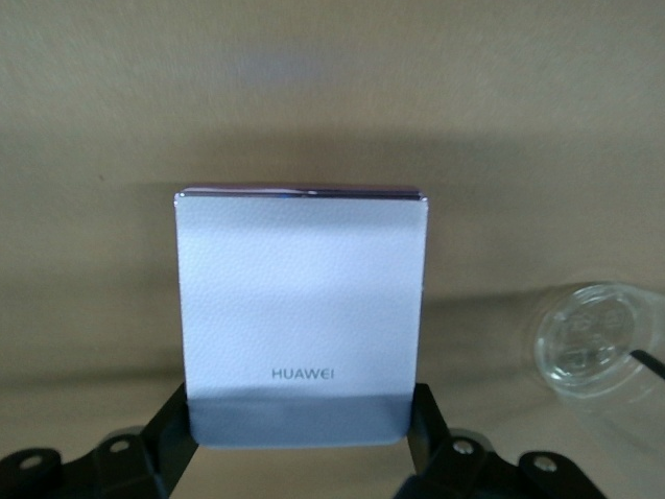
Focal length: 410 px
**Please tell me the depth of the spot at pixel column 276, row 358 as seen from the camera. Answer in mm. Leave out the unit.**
133

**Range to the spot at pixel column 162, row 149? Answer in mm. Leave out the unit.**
146

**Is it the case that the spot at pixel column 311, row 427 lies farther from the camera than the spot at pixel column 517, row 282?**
No

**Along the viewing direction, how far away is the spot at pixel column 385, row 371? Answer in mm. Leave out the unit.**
135

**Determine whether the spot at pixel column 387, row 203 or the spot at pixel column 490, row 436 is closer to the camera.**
spot at pixel column 387, row 203

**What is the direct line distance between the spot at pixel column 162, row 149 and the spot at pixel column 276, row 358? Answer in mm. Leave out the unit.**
85

